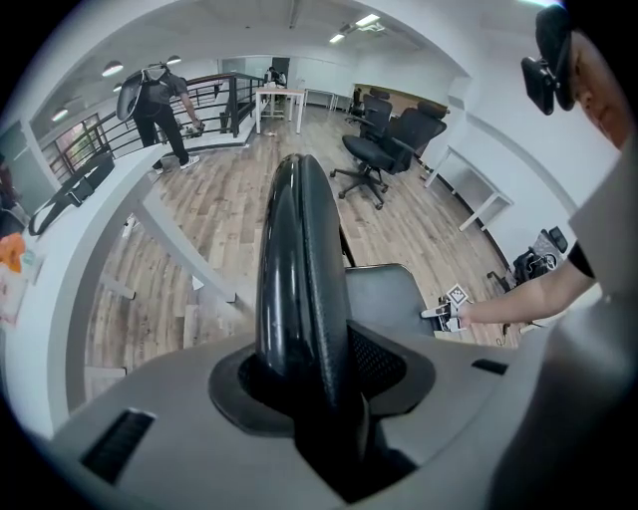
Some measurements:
**Question:** depth check: the point at (450, 175) vs the point at (411, 221), which is farther
Answer in a sentence.
**Answer:** From the camera's viewpoint, the farther of the point at (450, 175) and the point at (411, 221) is the point at (450, 175).

**Question:** What is the depth value of the point at (448, 285)? Answer in a sentence.
**Answer:** The z-distance from the camera to the point at (448, 285) is 1.06 m.

**Question:** How far away from the viewer does the point at (434, 190) sit? Answer in a sentence.
**Answer:** By my estimate, the point at (434, 190) is 2.05 m from the camera.

**Question:** I need to know: is the point at (430, 229) nearer the camera than the point at (361, 254) is? Yes or no?
**Answer:** no

